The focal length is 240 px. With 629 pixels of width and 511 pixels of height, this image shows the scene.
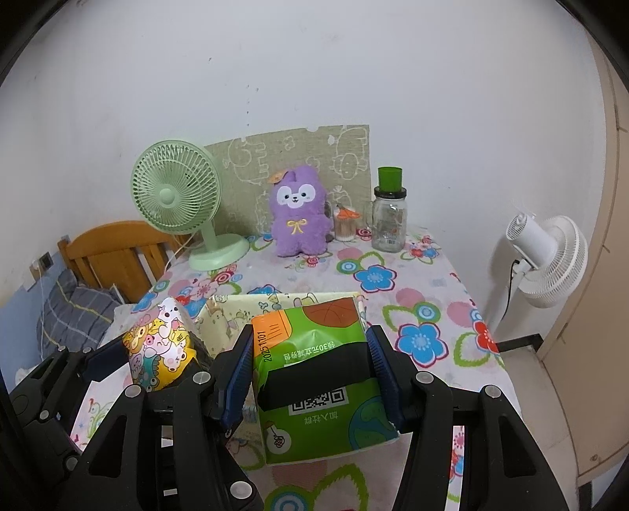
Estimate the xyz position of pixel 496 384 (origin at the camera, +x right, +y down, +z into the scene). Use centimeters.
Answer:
(24.5, 15.2, 22.5)

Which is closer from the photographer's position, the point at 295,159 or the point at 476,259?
the point at 295,159

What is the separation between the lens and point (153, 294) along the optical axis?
1.603ft

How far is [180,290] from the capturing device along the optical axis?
490 millimetres

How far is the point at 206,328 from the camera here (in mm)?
273

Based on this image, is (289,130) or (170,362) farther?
(289,130)

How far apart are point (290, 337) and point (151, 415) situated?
0.067m

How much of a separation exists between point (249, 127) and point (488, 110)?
0.650 m

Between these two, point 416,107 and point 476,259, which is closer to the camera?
point 416,107

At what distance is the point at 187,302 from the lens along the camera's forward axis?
0.451 meters

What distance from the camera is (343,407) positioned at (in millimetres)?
78

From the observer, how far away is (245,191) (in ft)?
2.059

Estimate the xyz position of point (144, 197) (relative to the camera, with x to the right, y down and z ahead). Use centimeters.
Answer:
(-35.7, -15.4, 40.9)

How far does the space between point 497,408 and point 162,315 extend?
167mm

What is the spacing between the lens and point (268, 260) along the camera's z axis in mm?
561

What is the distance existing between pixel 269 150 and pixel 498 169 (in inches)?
25.65

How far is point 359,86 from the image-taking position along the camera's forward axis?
452mm

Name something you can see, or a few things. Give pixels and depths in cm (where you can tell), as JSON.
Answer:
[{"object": "purple plush toy", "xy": [300, 210], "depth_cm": 52.7}, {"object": "green tissue pack", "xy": [314, 353], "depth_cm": 9.6}, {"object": "yellow pack", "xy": [161, 349], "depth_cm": 10.8}, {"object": "white fan", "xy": [546, 259]}, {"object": "flowered tablecloth", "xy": [420, 337], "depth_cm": 32.1}, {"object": "basket", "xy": [235, 310], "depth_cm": 29.8}]
